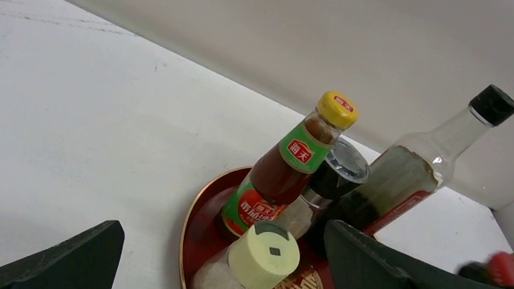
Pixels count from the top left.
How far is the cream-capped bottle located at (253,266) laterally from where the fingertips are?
0.020m right
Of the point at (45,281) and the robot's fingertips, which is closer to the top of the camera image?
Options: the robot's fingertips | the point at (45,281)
the robot's fingertips
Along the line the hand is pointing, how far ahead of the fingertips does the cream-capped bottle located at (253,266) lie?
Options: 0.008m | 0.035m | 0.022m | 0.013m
0.035m
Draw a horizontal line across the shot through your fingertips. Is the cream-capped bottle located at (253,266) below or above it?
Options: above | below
below
